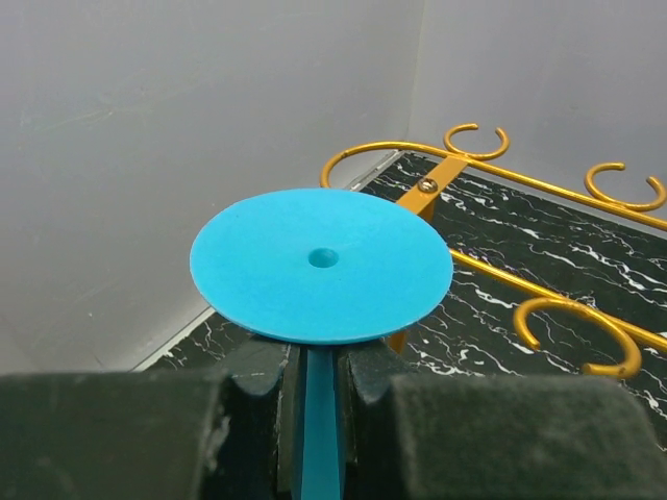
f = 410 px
Seen from the camera, the spot at pixel <497, 33> lies at a depth of 68 cm.
Along the camera's viewing axis, the spot at pixel <461, 129> is 23 cm out.
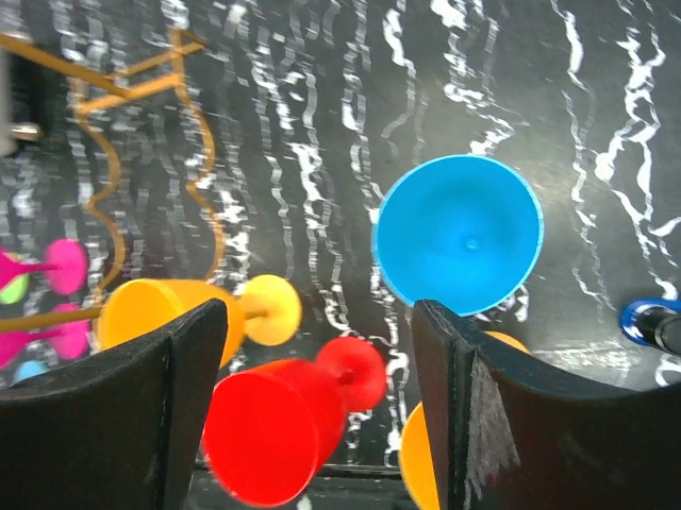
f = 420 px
Seen from the camera, the spot at pixel <279, 148> lies at a depth of 43 cm.
Along the camera's viewing axis, the spot at pixel <597, 39> is 33 cm out.
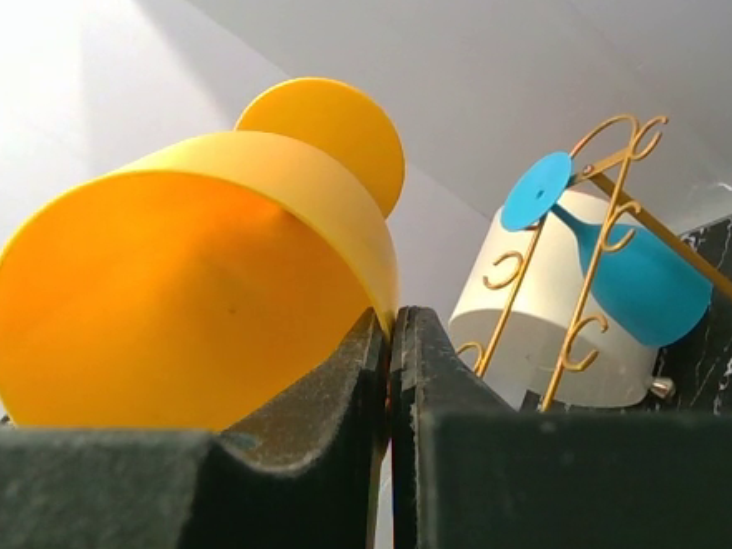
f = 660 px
Seen from the camera, the spot at pixel <221, 325> lies at a depth of 19 cm.
Along the camera's viewing axis, the spot at pixel <12, 29> is 89 cm out.
